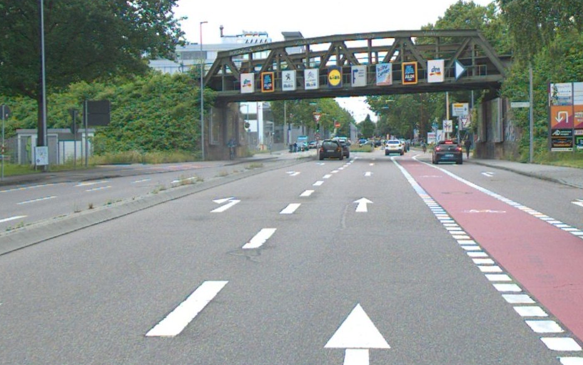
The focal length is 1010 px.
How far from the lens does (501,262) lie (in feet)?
40.6

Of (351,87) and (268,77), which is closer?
(351,87)

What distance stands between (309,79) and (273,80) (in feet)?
12.8

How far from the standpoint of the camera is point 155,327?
8.46m

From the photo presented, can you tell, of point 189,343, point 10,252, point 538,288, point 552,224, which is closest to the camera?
point 189,343

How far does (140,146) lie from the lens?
253ft

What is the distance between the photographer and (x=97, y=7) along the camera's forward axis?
5285 centimetres

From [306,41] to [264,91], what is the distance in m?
5.26

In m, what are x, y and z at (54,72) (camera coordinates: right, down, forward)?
(-12.51, -5.57, 54.81)

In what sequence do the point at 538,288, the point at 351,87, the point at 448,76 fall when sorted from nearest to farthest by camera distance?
the point at 538,288
the point at 448,76
the point at 351,87

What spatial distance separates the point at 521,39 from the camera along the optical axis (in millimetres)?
36120

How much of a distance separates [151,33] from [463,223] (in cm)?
4004

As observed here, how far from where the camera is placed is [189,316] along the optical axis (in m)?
8.85

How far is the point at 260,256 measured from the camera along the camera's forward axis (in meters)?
13.1

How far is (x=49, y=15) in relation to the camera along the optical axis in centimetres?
5430

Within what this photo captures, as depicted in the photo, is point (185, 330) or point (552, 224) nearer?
point (185, 330)

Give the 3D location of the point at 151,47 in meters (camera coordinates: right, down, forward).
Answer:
(-7.51, -6.96, 55.14)

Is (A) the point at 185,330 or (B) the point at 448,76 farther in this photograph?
(B) the point at 448,76

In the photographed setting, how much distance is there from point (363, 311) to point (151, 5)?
45555 millimetres

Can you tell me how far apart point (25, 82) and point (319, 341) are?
158ft

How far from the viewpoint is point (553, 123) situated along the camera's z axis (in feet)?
170

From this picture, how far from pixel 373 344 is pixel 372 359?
1.59 ft

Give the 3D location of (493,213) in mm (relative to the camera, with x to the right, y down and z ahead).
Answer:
(4009, 589, 19903)
